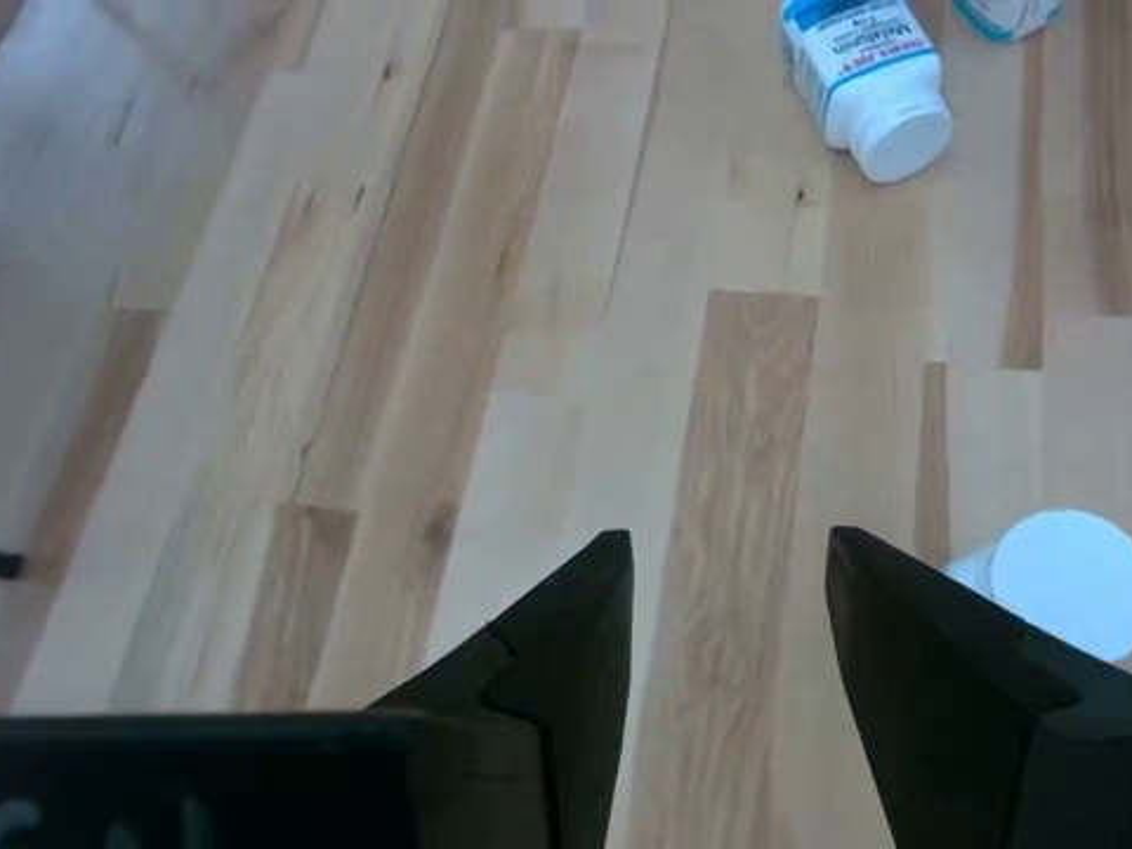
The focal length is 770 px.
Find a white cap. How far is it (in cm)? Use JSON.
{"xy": [904, 126], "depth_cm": 30.2}
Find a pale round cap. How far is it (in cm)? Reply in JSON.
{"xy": [1067, 574], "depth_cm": 19.1}
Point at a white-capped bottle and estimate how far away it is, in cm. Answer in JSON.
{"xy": [857, 48], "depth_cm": 31.0}
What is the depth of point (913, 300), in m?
0.312
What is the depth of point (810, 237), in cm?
32.9
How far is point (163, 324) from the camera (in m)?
0.371
